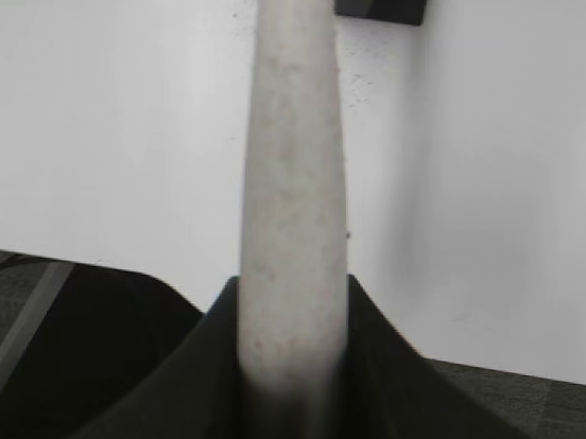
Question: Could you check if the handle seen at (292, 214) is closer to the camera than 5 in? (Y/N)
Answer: Y

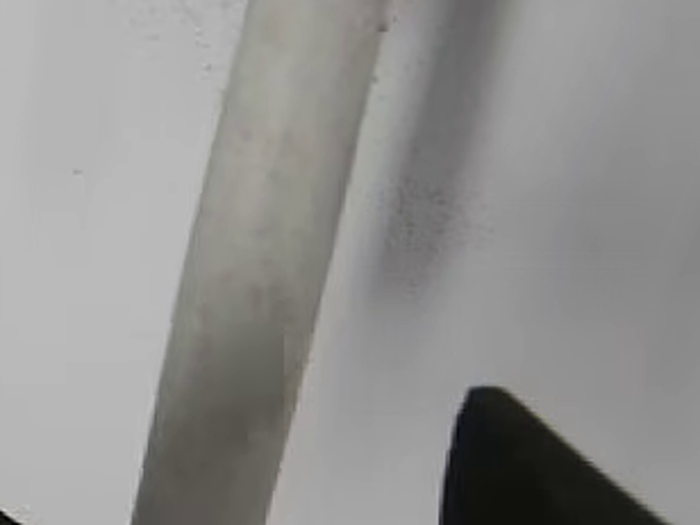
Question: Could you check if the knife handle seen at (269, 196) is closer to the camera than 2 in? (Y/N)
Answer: N

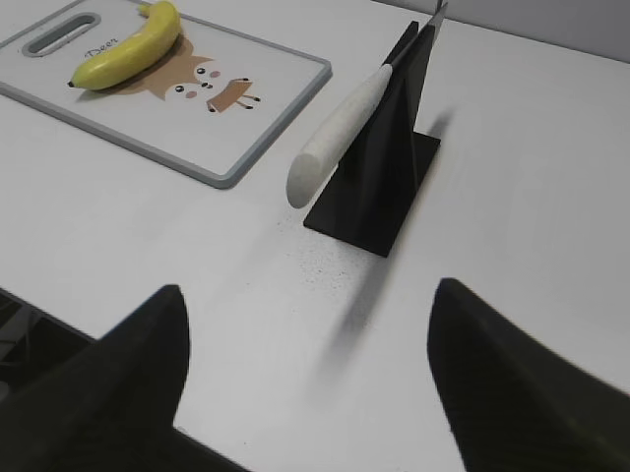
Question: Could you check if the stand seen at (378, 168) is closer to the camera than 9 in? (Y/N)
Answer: N

